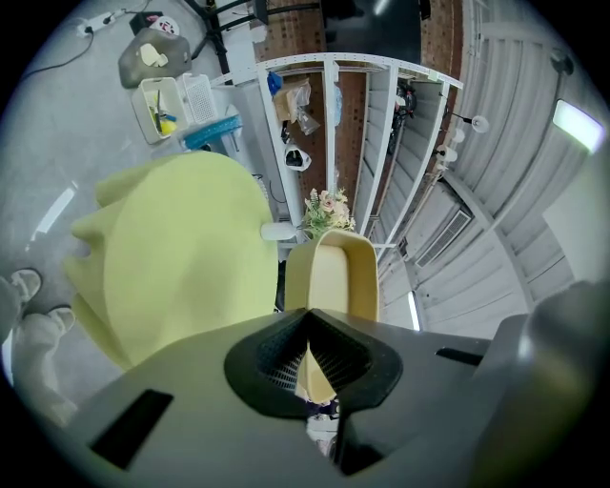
What's the depth to the spot at (331,189)? No need to be exact. Reply in plain English.
Answer: The spot at (331,189) appears at a camera distance of 1432 mm.
Need depth of the spot at (186,264) from the camera. No need to be exact. Reply in plain English.
Answer: Relative to the camera, the spot at (186,264) sits at a depth of 209 mm.
Please tell me the depth of the container seen at (339,276) as seen from the camera. No need to be exact. Reply in plain English.
Answer: The distance from the camera to the container seen at (339,276) is 163 mm.
Out of the spot at (331,122) and the spot at (414,314), which is closer in? Reply in plain English.
Answer: Between the spot at (331,122) and the spot at (414,314), the one closer to the camera is the spot at (331,122).
Given the spot at (225,129) and the spot at (436,234), return the one farther from the camera. Reply in plain English.
Answer: Of the spot at (225,129) and the spot at (436,234), the more distant from the viewpoint is the spot at (436,234).
Say the depth of the spot at (177,232). No need to be exact. Reply in plain English.
Answer: The z-distance from the camera to the spot at (177,232) is 193 mm.
